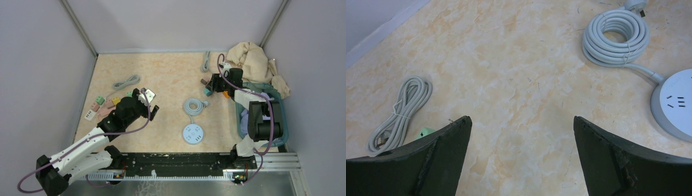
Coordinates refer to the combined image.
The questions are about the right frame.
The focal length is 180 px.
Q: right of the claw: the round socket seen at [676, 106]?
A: Yes.
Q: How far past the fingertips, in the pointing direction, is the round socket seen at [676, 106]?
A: About 7.4 cm.
